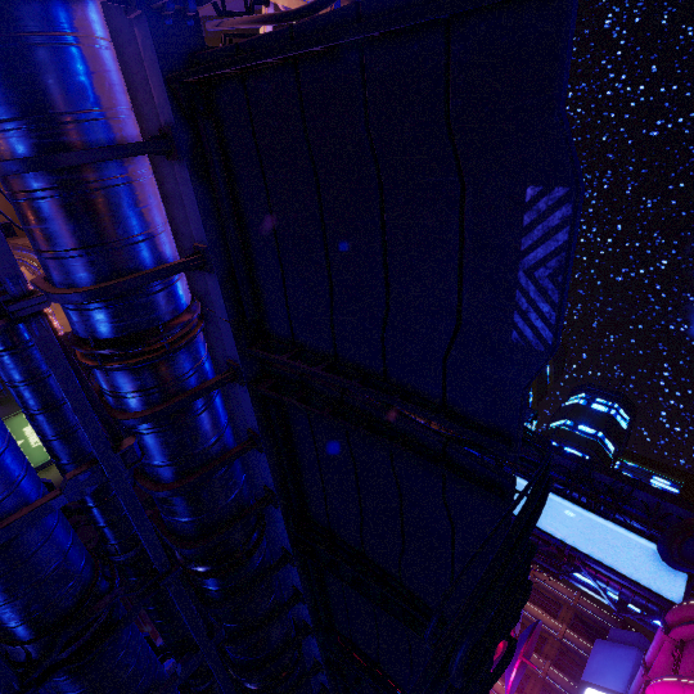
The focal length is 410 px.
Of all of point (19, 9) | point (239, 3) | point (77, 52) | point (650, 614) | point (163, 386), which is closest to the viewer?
point (19, 9)

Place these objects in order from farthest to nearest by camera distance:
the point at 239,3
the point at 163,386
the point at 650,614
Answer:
the point at 650,614, the point at 239,3, the point at 163,386

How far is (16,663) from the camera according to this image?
19.6 ft

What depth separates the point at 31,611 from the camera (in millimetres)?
5741

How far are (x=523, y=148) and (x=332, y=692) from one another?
15.3 metres

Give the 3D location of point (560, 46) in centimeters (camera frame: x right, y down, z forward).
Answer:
(131, -185, 249)

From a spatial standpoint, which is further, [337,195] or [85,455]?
[85,455]

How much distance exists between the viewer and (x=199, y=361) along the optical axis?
6.57 metres

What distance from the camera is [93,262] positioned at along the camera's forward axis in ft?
16.6

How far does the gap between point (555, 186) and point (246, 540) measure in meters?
8.30

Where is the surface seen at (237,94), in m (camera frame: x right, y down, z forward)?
(-1.27, -2.92, 4.62)

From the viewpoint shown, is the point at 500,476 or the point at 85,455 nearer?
the point at 500,476

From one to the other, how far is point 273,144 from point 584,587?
39581 millimetres

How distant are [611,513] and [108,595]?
38.6m

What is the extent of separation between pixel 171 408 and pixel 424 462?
377cm

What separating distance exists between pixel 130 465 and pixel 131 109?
15.8 feet

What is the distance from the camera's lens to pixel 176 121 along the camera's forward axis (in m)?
4.87

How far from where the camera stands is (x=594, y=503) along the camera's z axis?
115ft

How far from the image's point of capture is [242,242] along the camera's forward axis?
19.0 feet

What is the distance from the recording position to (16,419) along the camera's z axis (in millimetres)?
28371

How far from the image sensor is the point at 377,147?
377 centimetres

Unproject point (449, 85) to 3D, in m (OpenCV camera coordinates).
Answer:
(0.78, -2.02, 3.11)
